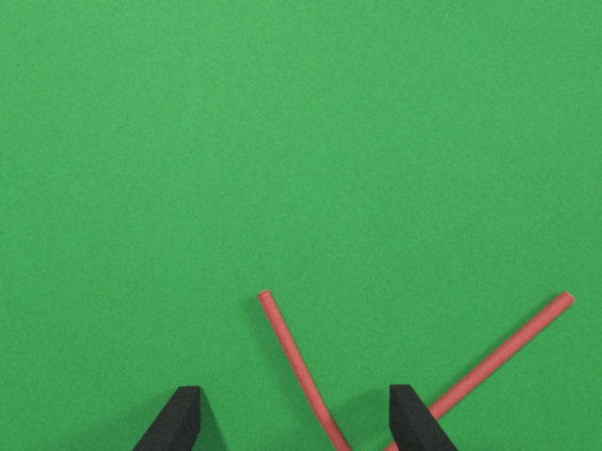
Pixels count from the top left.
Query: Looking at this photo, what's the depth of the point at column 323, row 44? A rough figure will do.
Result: From where the picture was taken, the point at column 323, row 44 is about 12 cm away.
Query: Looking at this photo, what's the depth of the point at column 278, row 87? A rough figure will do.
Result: From where the picture was taken, the point at column 278, row 87 is about 12 cm away.
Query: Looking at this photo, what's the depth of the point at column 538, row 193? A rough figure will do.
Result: From where the picture was taken, the point at column 538, row 193 is about 12 cm away.
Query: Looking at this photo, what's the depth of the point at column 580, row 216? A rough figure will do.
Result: From where the picture was taken, the point at column 580, row 216 is about 12 cm away.
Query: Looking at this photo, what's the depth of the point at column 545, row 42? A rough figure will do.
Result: From where the picture was taken, the point at column 545, row 42 is about 12 cm away.
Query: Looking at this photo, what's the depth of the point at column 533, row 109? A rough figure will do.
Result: From where the picture was taken, the point at column 533, row 109 is about 12 cm away.
